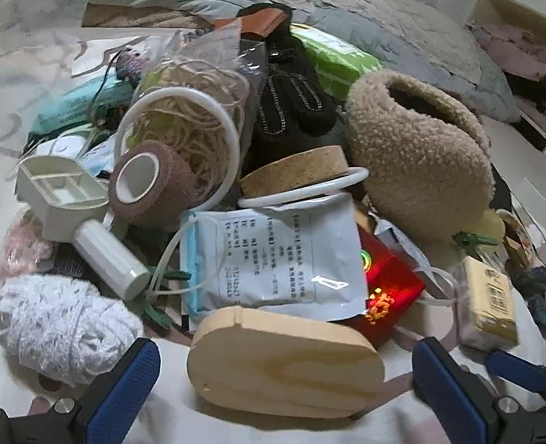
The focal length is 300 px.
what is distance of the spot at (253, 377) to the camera Seen from the camera, the spot at (253, 377) lies at a depth of 4.5 inches.
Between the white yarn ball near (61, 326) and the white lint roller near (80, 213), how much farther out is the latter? Subtracting the depth of the white yarn ball near (61, 326) from that of the white lint roller near (80, 213) gives 1.5 inches.
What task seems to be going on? The gripper seems to be picking an item from a pile of assorted objects.
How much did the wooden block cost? The photo can't show what the wooden block cost.
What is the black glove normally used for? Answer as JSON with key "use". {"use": "covering and protecting a hand"}
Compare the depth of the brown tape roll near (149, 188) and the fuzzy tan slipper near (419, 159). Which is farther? Comparing how far the brown tape roll near (149, 188) and the fuzzy tan slipper near (419, 159) are from the camera, the farther is the fuzzy tan slipper.
